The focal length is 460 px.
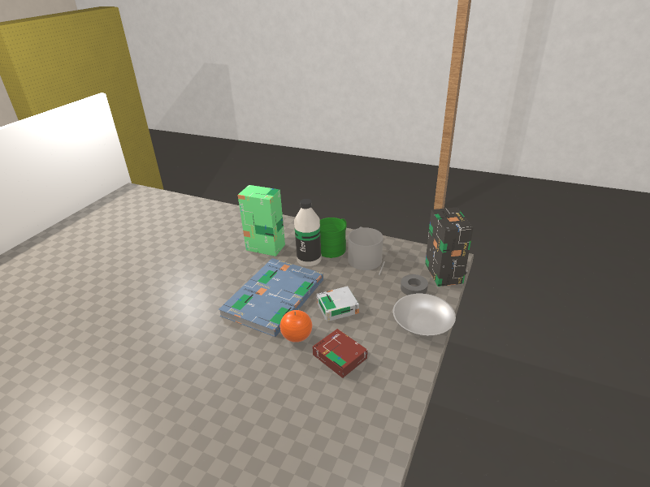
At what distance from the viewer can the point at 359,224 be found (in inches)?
113.80

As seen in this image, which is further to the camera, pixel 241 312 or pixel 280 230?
pixel 280 230

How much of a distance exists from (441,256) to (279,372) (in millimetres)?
467

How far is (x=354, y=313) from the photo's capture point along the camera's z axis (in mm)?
1062

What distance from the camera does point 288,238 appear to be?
1.347 m

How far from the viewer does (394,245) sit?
129.9cm

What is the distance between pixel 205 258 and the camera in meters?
1.272

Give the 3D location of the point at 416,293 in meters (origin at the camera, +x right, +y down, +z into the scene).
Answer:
(0.221, 0.121, 1.104)

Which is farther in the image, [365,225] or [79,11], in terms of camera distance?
[365,225]

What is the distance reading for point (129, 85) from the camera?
2.281 meters

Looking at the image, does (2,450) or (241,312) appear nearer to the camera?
(2,450)

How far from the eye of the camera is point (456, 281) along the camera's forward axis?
1.138m

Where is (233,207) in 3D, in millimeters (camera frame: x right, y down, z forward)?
(-303, -120, 1515)

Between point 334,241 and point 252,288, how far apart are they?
258 mm

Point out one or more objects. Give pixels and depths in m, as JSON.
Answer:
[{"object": "bowl", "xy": [424, 314], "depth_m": 1.052}, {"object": "box", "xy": [448, 246], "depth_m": 1.074}, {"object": "book", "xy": [271, 295], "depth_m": 1.096}, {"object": "bottle", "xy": [307, 234], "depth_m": 1.172}]

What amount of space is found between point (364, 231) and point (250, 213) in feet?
1.019

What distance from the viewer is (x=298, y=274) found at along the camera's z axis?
3.814 feet

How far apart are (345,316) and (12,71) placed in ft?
5.535
